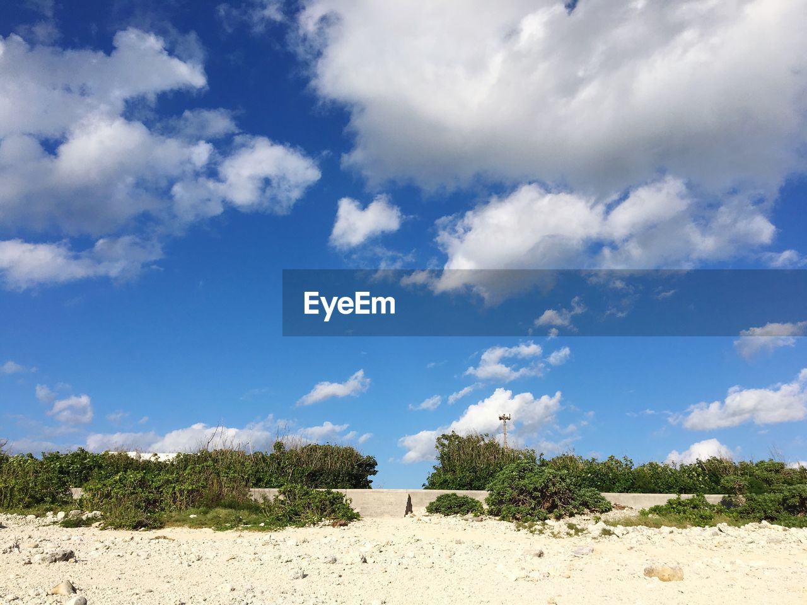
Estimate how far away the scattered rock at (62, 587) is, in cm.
547.7
